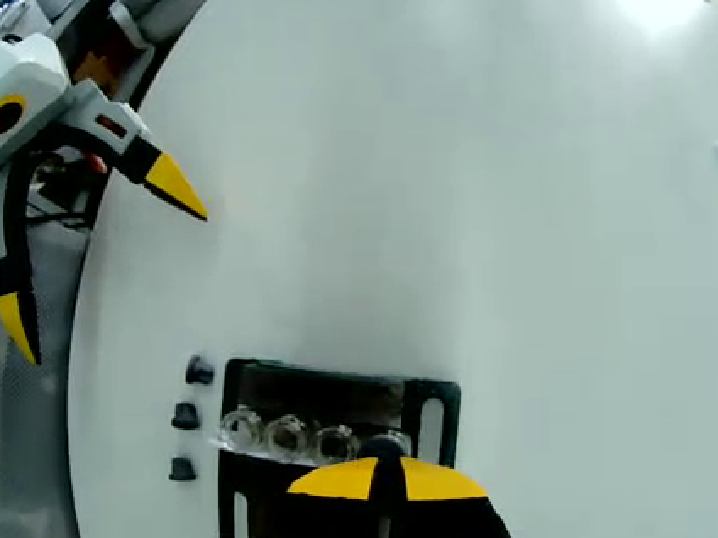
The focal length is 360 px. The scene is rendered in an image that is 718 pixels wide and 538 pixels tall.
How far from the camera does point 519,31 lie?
0.259 metres

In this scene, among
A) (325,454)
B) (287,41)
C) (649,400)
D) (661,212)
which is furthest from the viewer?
(287,41)

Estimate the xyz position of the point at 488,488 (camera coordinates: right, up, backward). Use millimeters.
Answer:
(72, -123, -165)

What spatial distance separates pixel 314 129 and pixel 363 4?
0.179 metres

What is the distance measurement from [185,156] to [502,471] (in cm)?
32.0

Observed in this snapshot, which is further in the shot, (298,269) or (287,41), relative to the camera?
(287,41)

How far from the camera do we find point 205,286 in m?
0.226

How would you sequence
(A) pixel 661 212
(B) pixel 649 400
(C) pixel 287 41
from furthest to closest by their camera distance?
1. (C) pixel 287 41
2. (A) pixel 661 212
3. (B) pixel 649 400

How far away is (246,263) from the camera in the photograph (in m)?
0.226

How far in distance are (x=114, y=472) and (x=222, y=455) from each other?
11.6cm

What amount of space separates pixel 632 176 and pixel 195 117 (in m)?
0.359

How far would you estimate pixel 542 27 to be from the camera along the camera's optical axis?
258 mm

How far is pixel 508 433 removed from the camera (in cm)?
17.2

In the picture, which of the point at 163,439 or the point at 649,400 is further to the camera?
the point at 163,439

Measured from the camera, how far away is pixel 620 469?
0.151 meters

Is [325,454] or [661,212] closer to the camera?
[325,454]

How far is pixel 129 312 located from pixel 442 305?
22.4cm

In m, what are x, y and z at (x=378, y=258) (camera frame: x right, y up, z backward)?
(0.012, 0.007, -0.213)

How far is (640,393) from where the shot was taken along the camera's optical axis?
6.40 inches

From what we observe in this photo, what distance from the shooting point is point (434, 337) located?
0.195 metres

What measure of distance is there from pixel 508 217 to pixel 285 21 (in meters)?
0.299

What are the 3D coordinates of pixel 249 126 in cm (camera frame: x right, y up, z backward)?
(-8.7, 11.4, -26.1)

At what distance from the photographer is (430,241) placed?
0.211 metres
